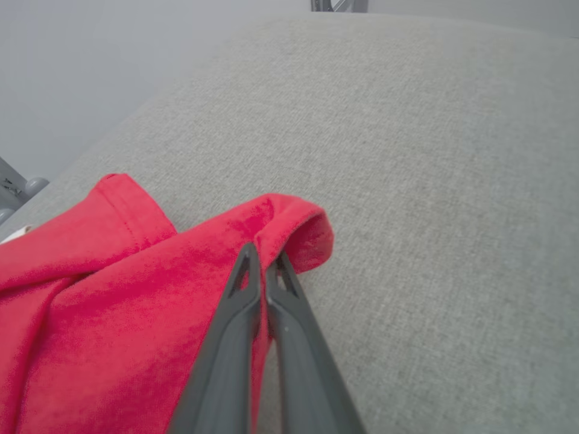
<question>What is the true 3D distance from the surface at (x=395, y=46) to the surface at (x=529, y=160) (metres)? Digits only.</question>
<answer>0.179</answer>
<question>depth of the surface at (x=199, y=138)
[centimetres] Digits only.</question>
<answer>24.8</answer>
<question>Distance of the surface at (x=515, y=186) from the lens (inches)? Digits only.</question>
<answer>7.3</answer>
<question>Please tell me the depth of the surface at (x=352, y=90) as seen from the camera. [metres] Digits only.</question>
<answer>0.259</answer>
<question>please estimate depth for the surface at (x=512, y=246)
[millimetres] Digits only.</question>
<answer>161</answer>
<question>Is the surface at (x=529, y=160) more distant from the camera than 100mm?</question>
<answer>Yep</answer>
